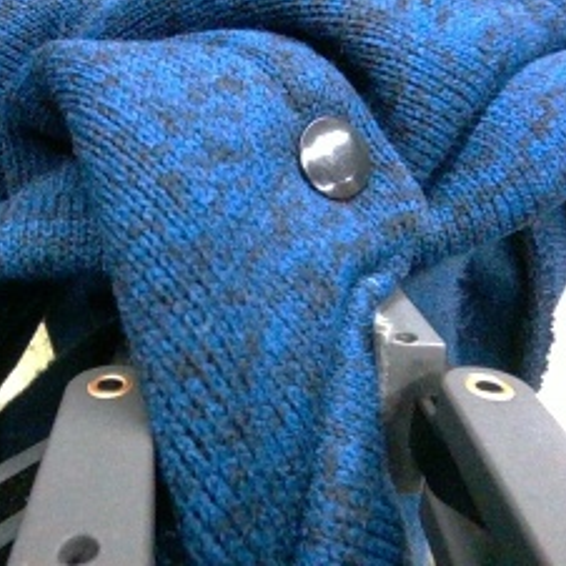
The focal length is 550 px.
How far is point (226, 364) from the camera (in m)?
0.068
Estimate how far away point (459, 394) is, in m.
0.070
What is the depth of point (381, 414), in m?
0.075
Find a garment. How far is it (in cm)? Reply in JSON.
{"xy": [251, 341], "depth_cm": 7.0}
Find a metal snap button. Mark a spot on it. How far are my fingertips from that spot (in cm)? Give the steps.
Where the fingertips would meet: pixel (264, 301), depth ≈ 11.4 cm
Metal snap button: pixel (334, 156), depth ≈ 7.9 cm
Ahead = object depth − fingertip depth = 7.9 − 11.4 = -3.5 cm
Right of the fingertips ≈ 0.7 cm
Down from the fingertips ≈ -2.3 cm
Distance = √(ahead² + right² + down²) = √((-3.5)² + 0.7² + (-2.3)²) = 4.2 cm
